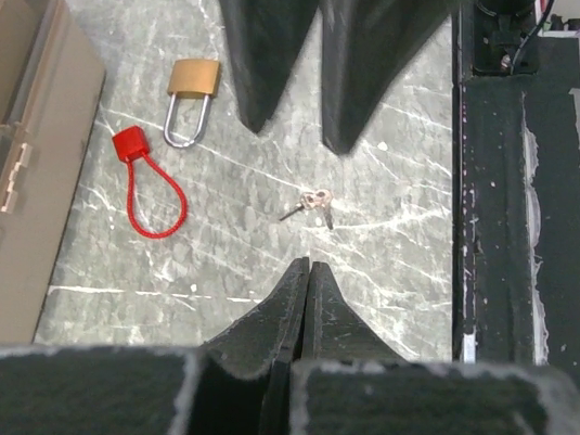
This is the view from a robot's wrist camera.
> From where this photo was taken, how far away is the spot at (125, 135) (metres)? Number only.
0.542
> Which is at less depth: the spot at (185, 273) or the spot at (533, 357)?
spot at (533, 357)
> The spot at (141, 234) — depth (metres)? Number only.
0.508
> What is the range offset of the spot at (53, 245) behind the spot at (423, 330) (metres)? Number only.
0.095
> The spot at (546, 259) is how far from the camera (metres)? Number only.
0.414
